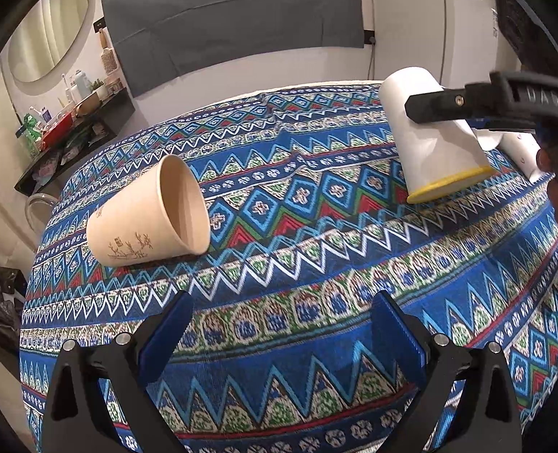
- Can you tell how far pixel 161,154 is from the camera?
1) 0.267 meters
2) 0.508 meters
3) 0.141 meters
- 1
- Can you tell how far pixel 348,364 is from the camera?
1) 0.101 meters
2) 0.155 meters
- 1
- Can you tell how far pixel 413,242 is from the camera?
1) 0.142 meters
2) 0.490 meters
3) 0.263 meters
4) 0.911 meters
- 1
